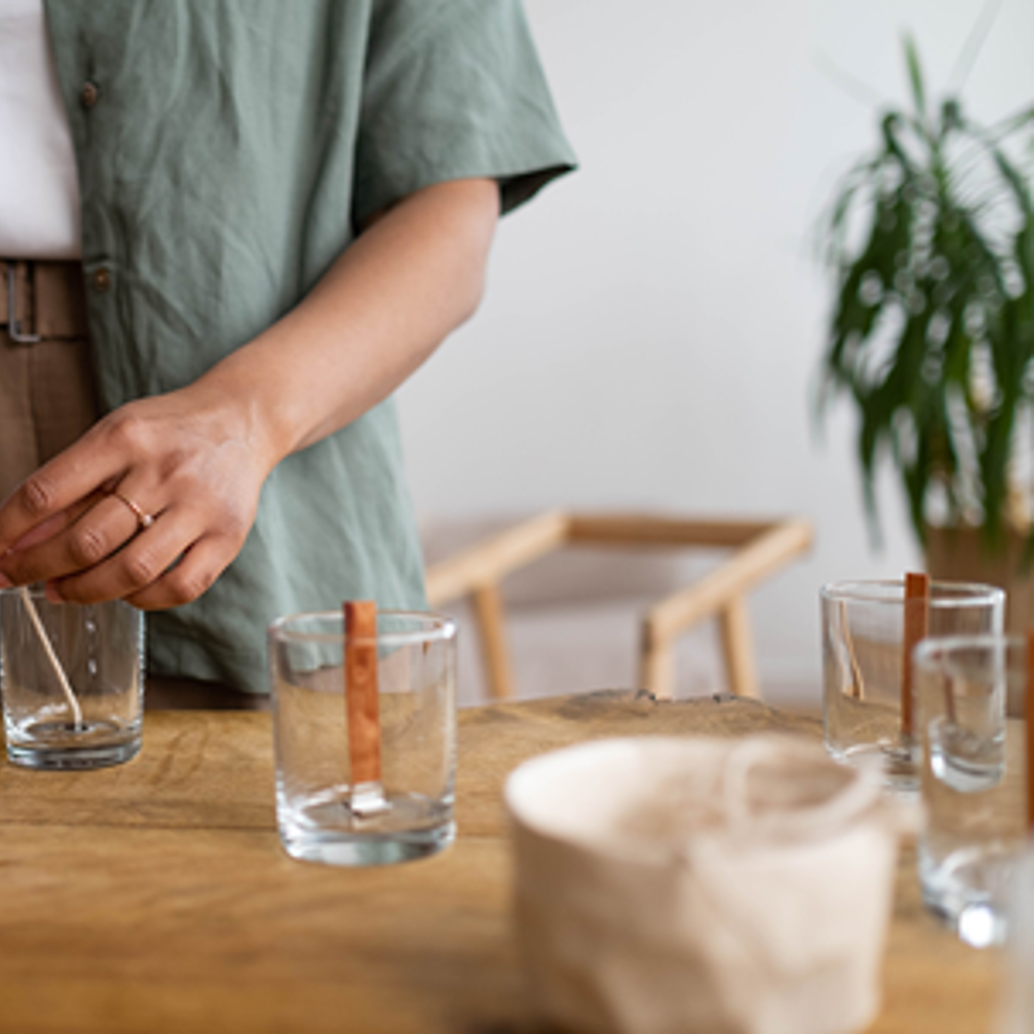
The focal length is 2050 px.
Is the width of the wick holder stick at pixel (363,694) above 3cm? (Y/N)
N
Is the width of the clear glass tumbler at pixel (329,745) above 10cm? (Y/N)
N
Sanity check: how long is the empty drinking glass at pixel (882,663) really? Roughly is fine.
9cm
Give the depth of the wick holder stick at pixel (363,694) relative to the camera. Roughly is fine.
84cm
